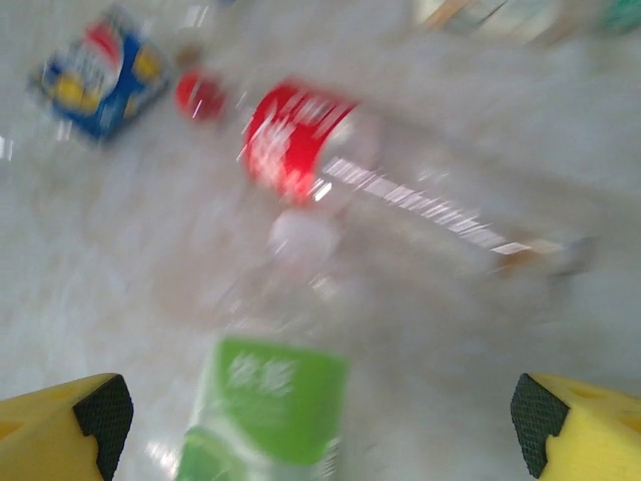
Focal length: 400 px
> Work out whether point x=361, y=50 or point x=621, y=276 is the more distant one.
Point x=361, y=50.
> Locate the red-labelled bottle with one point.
x=300, y=140
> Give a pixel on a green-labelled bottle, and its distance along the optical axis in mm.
x=264, y=411, 149 mm
